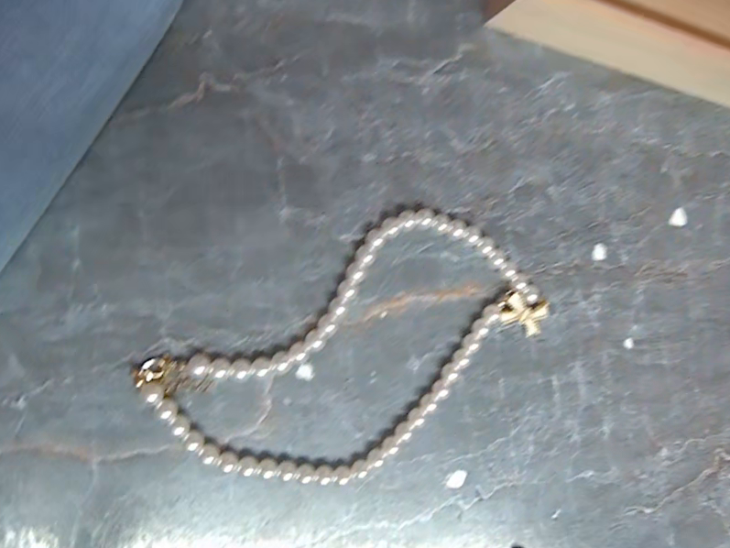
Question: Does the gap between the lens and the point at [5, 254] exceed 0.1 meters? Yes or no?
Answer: Yes.

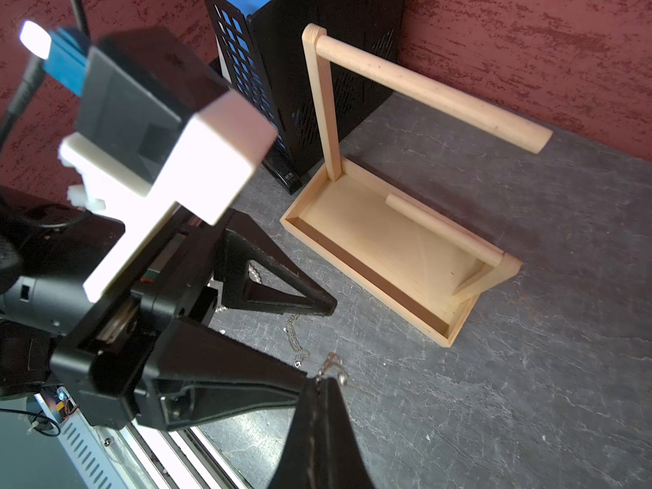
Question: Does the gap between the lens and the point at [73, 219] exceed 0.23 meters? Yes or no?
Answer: No.

